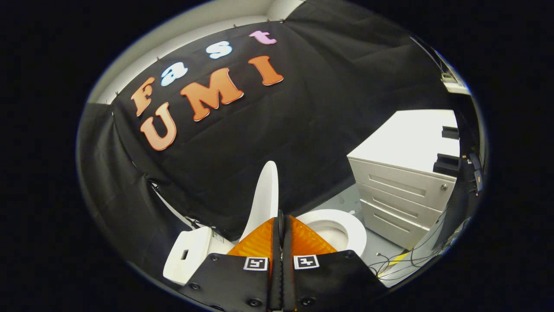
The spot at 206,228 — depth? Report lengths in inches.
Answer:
19.5
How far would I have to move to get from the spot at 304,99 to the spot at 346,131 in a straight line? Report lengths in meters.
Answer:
0.510
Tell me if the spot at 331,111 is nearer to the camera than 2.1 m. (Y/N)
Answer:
Y.
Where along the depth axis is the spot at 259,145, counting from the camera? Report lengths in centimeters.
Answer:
103.0
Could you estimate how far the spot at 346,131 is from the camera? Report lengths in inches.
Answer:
46.8
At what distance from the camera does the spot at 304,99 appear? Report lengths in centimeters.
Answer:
102.6
